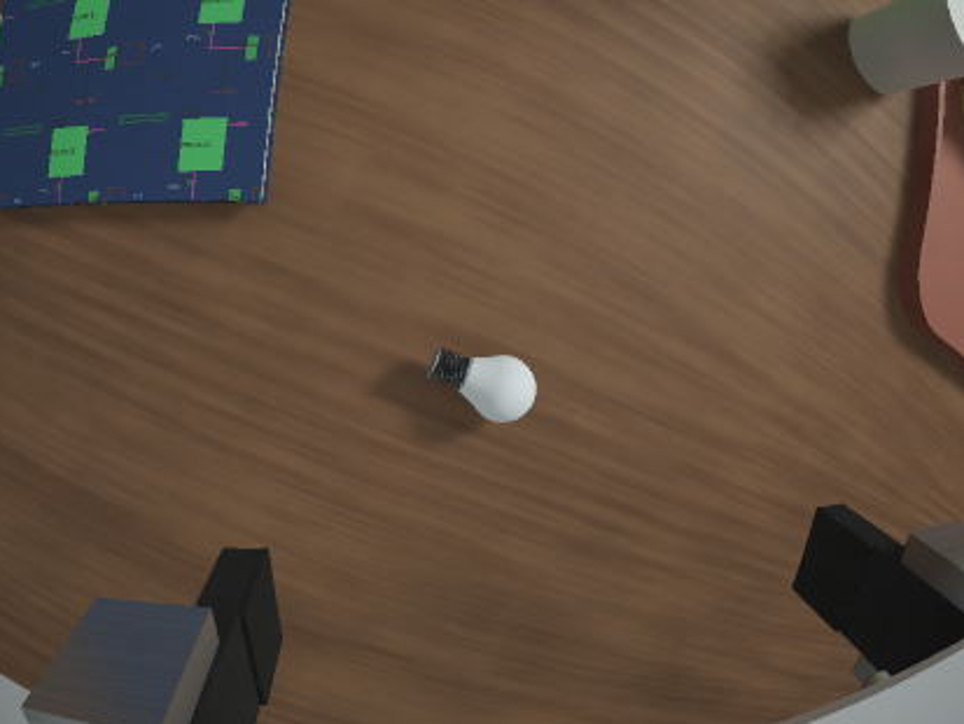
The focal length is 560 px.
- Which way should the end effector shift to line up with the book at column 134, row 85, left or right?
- left
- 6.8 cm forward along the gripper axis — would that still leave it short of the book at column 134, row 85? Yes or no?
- yes
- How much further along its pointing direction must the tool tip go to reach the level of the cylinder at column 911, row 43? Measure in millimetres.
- 80 mm
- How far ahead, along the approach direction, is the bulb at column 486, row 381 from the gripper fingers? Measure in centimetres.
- 9.4 cm
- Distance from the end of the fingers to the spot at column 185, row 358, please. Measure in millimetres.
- 160 mm
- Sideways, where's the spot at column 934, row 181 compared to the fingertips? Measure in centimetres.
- right by 22.8 cm
